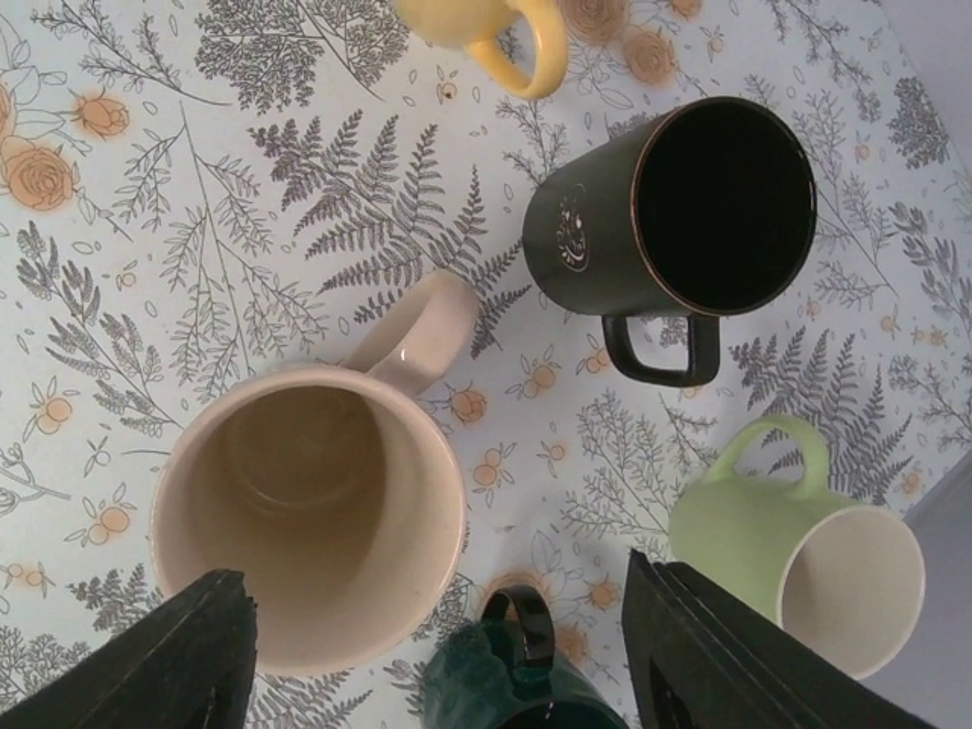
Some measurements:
If the glossy handle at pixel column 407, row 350 and the pale green cup swapped places, would the glossy handle look smaller to the camera afterward?
A) no B) yes
B
To find the pale green cup in a copy of this photo rotated 180 degrees, should you look on the left or right?
A) right B) left
B
A horizontal line sweeps down the photo from the top edge. Which of the cream mug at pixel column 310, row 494 or the glossy handle does it touch first?
A) the cream mug B) the glossy handle
B
If a person described the cream mug as being to the left of the pale green cup here, did they get it right?
A) no B) yes
B
Suppose a check flags an error unless the cream mug sits left of the gripper from the camera's view. Would the check pass?
A) yes B) no
A
Suppose the glossy handle and the pale green cup were aligned directly in front of the lens, one behind the other. Which would be hidden, the pale green cup or the glossy handle?
A) the pale green cup B) the glossy handle
A
